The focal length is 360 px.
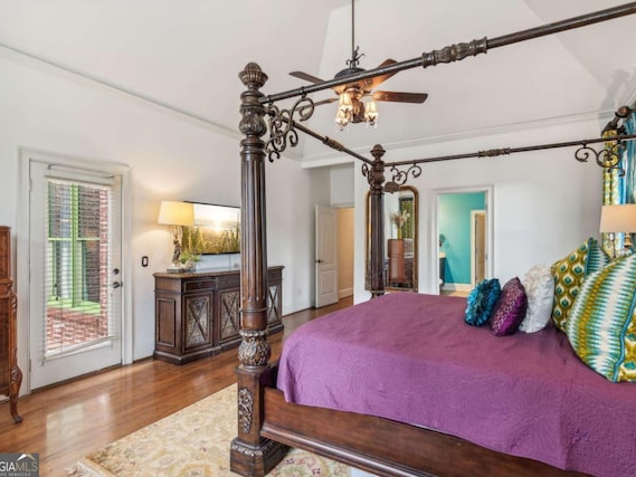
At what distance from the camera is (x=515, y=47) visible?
4.04 meters

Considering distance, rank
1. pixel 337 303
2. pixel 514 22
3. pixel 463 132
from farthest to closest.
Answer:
pixel 337 303
pixel 463 132
pixel 514 22

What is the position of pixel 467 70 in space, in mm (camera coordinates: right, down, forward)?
(1865, -2084, 4438)

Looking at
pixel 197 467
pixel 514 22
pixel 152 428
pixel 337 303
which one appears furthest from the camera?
pixel 337 303

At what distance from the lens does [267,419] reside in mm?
1990

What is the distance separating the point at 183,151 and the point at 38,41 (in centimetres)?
165

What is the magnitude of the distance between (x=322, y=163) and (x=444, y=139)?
204 cm

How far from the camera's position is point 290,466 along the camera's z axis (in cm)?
211

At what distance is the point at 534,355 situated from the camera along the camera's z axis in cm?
156

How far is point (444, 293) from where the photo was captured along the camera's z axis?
26.7ft

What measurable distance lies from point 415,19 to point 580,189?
2847mm

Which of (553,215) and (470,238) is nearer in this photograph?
(553,215)

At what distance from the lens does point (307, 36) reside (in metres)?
4.50

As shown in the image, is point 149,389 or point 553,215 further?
point 553,215

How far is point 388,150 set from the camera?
5.65 meters

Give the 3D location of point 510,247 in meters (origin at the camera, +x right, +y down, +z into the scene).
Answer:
(2.55, 0.12, 4.71)

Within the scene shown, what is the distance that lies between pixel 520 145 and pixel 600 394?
4179mm

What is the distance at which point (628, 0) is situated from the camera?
2.82m

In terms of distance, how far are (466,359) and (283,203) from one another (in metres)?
4.74

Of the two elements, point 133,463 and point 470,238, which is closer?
point 133,463

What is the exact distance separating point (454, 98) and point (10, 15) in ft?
15.1

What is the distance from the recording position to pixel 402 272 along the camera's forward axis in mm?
5575

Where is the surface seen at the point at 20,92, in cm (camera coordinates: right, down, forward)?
(-246, -121, 304)
